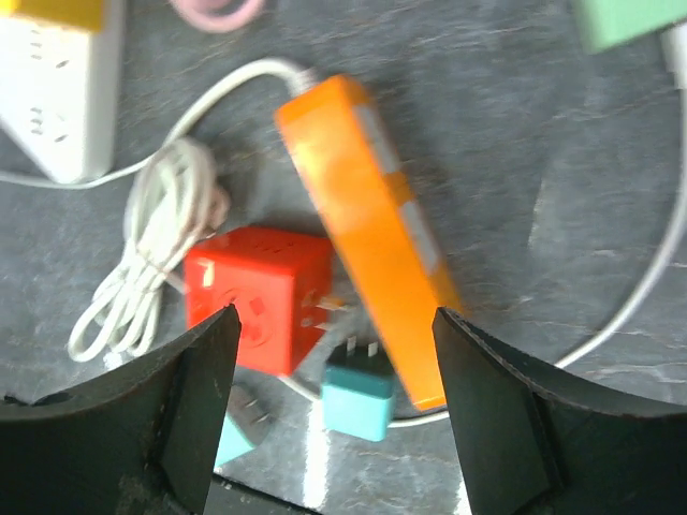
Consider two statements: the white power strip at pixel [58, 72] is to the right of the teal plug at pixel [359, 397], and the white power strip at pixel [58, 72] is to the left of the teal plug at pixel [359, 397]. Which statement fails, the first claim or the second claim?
the first claim
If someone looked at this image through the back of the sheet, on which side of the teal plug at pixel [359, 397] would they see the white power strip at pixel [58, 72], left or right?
right
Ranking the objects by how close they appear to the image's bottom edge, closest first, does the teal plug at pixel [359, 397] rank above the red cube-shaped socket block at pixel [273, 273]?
yes
